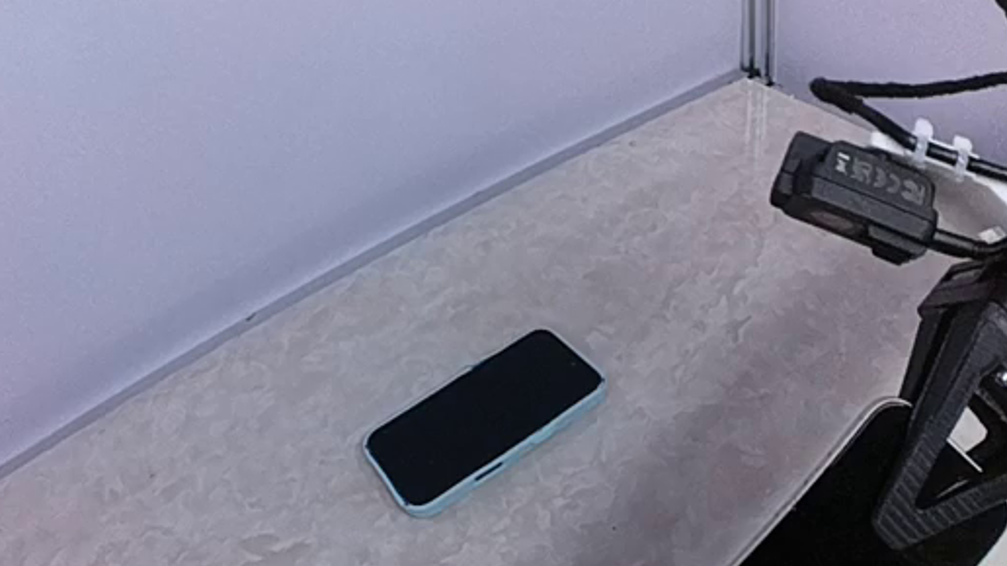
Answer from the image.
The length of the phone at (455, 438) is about 14.9 cm.
